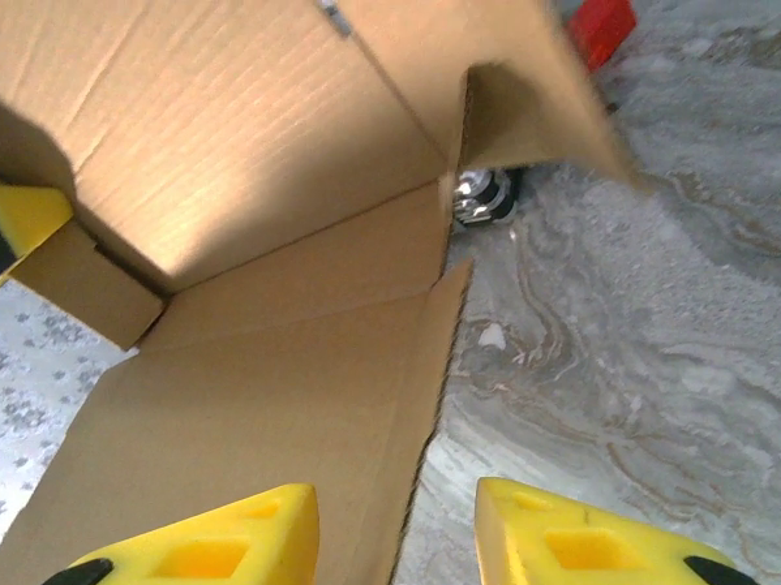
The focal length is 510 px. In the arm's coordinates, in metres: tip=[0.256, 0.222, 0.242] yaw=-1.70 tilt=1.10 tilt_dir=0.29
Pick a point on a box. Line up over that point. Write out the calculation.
Box: pixel (254, 156)
Where the gripper would land: (687, 557)
Error right in the image ≈ -0.060 m
Error up in the image ≈ 0.125 m
Image right, in the arm's axes = (cos(yaw), sin(yaw)) = (cos(-1.70), sin(-1.70)) = (-0.129, -0.992)
Image up, in the arm's axes = (-sin(yaw), cos(yaw)) = (0.992, -0.129)
Move = error right × image right + error up × image up = -0.060 × (-0.129, -0.992) + 0.125 × (0.992, -0.129) = (0.132, 0.043) m
Target = tip + move = (0.256, 0.222) + (0.132, 0.043) = (0.388, 0.265) m
Distance to move = √(0.132² + 0.043²) = 0.139 m
Already lined up (within 0.02 m)? 0.139 ≥ 0.02, so no
